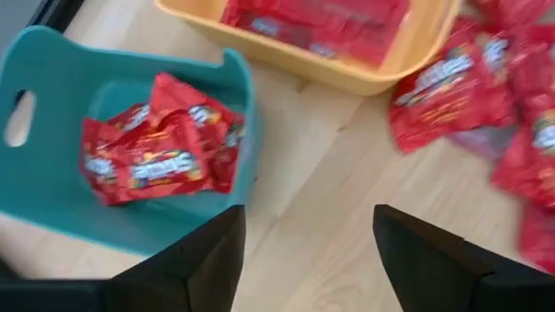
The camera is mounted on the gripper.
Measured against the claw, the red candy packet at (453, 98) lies right.
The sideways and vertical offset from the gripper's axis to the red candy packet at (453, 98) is 0.118 m to the right and 0.029 m up.
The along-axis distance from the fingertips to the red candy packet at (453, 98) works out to 0.133 m.
